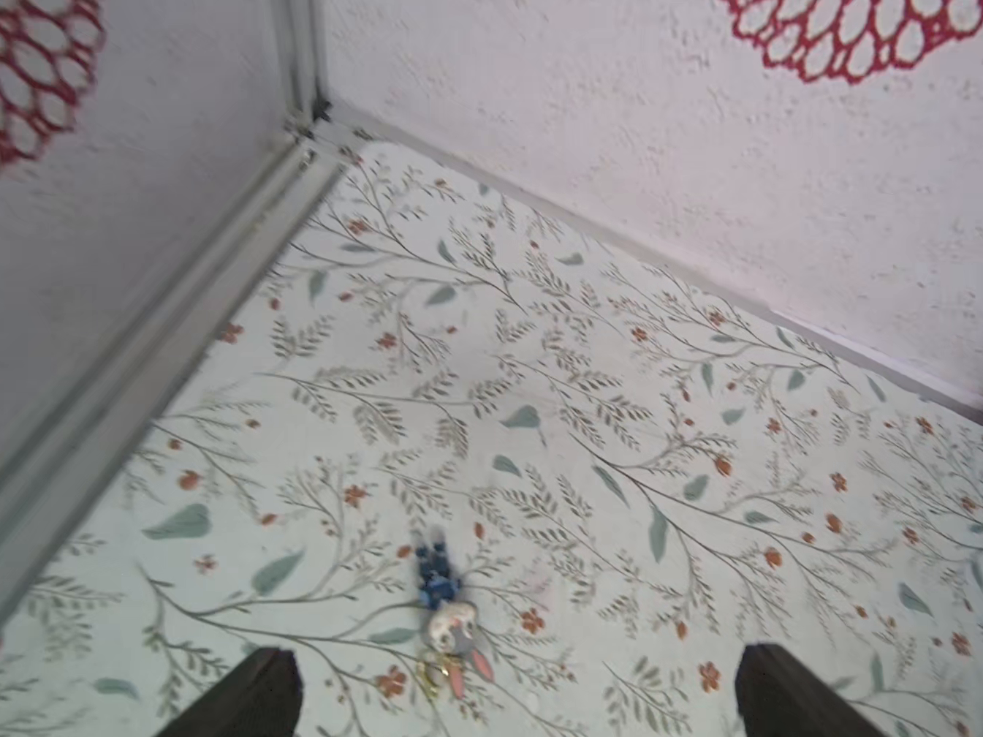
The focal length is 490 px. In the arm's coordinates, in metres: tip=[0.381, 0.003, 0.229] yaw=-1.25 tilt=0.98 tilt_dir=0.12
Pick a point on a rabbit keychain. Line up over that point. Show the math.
Rabbit keychain: pixel (451, 630)
Where the gripper would land: (425, 671)
Gap right in the picture ≈ 0.011 m
Gap up in the picture ≈ 0.020 m
Picture right, in the arm's axes = (cos(yaw), sin(yaw)) = (cos(-1.25), sin(-1.25)) = (0.315, -0.949)
Picture up, in the arm's axes = (-sin(yaw), cos(yaw)) = (0.949, 0.315)
Move = gap right * picture right + gap up * picture up = 0.011 * (0.315, -0.949) + 0.020 * (0.949, 0.315) = (0.022, -0.004) m
New position = tip + move = (0.381, 0.003) + (0.022, -0.004) = (0.403, -0.001) m
Length of the move = sqrt(0.022^2 + (-0.004)^2) = 0.022 m
Lined up already (within 0.02 m)? 0.022 >= 0.02, so no
